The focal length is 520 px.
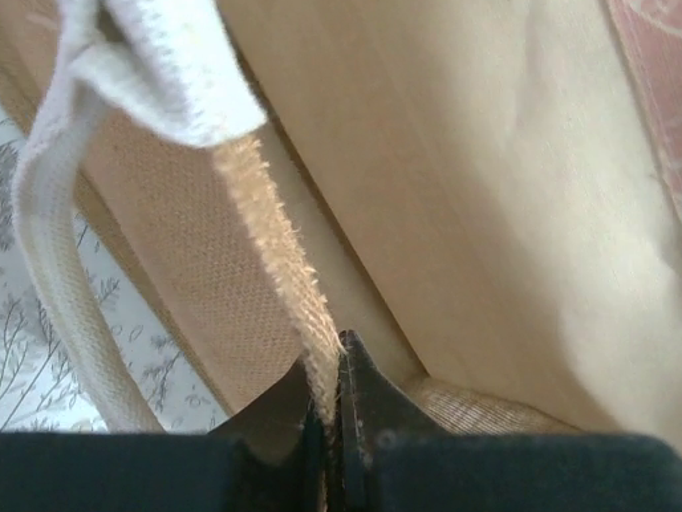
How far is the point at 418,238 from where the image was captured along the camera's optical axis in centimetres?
25.3

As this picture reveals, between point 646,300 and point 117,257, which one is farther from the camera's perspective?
point 117,257

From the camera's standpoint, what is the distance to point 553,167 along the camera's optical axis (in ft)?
0.603

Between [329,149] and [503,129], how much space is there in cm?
10.4

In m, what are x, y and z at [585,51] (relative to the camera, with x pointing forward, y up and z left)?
(0.161, 0.064, -0.076)

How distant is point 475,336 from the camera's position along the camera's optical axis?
26.1 centimetres

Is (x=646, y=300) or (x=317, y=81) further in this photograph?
(x=317, y=81)

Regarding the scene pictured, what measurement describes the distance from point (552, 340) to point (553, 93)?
10.6cm

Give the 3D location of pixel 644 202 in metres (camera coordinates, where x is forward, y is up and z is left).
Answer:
(0.176, 0.018, -0.104)

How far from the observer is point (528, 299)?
219mm

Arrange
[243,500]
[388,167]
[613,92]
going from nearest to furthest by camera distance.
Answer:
[243,500], [613,92], [388,167]

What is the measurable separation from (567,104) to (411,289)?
134mm

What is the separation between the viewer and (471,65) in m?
0.183

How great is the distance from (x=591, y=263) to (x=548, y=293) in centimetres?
2.3

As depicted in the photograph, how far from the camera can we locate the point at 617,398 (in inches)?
8.42

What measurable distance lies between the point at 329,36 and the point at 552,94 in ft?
0.329

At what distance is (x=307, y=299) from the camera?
0.101 meters

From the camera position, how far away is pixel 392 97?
8.42 inches

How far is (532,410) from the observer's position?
263mm

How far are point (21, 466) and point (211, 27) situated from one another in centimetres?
7.7

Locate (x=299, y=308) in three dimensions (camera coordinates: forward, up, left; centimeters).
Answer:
(10.0, -1.0, 0.8)

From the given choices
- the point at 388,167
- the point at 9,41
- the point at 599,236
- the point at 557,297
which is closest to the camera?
the point at 599,236
